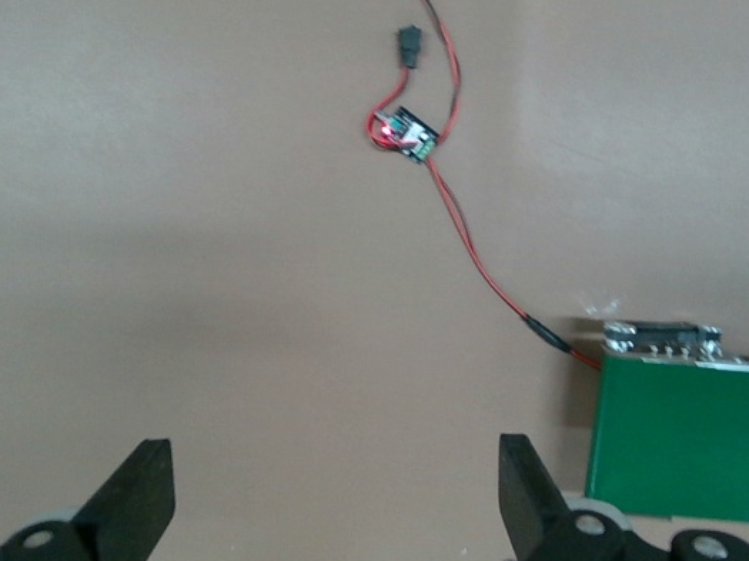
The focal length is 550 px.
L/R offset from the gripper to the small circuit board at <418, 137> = Right: 5.3 centimetres
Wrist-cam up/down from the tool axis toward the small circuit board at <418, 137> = Up
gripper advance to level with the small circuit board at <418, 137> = 38.4 centimetres
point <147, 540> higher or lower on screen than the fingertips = Lower
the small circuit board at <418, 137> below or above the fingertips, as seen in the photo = Above
